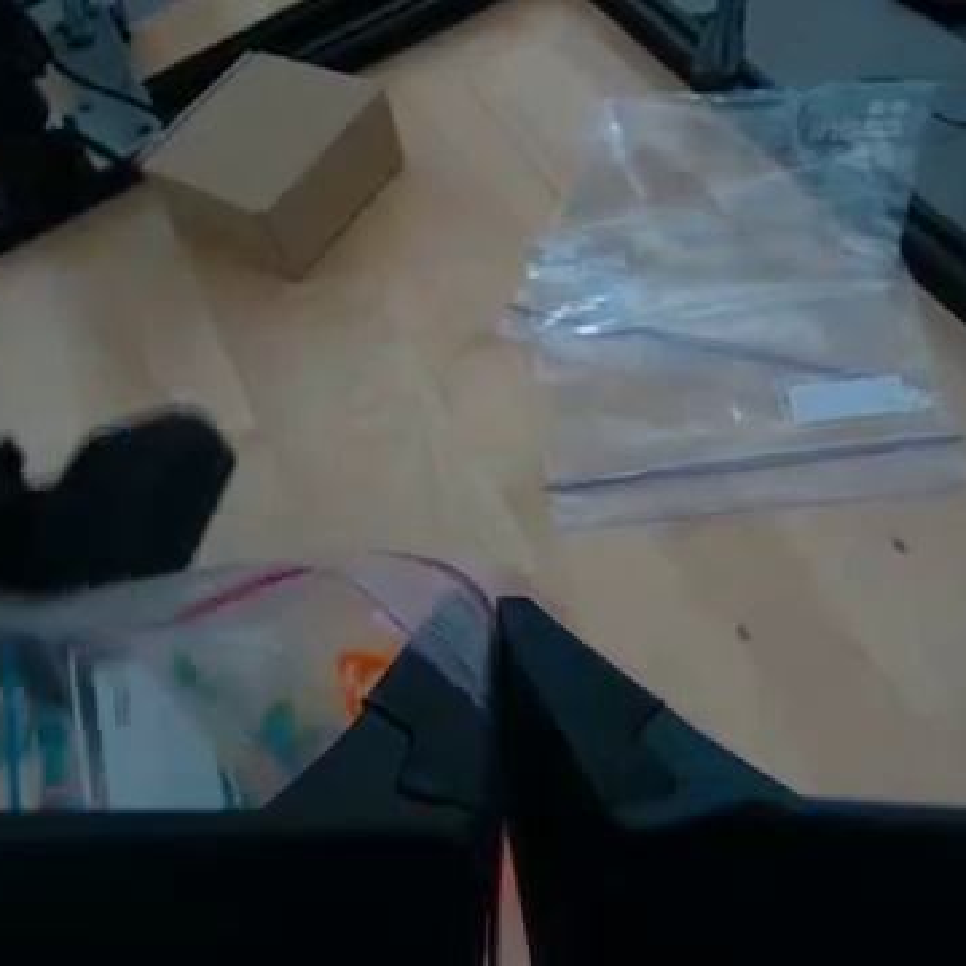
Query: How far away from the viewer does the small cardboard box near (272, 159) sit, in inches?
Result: 18.3 inches
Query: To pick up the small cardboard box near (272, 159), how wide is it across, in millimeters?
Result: 117 millimeters
